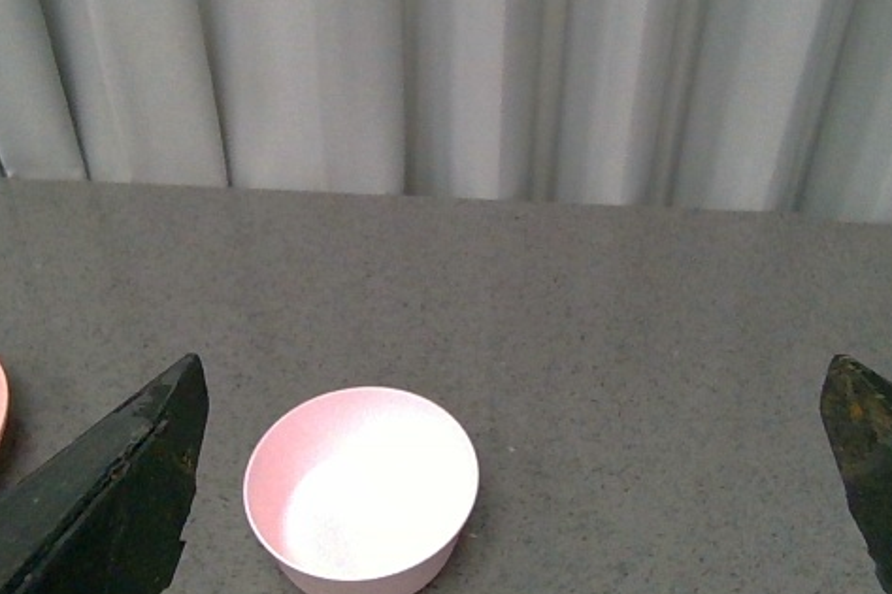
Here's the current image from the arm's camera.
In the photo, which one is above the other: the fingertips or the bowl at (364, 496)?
the fingertips

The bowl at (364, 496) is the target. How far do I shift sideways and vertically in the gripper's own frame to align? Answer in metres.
0.051 m to the left and 0.289 m down

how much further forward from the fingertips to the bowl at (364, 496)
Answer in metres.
0.211 m

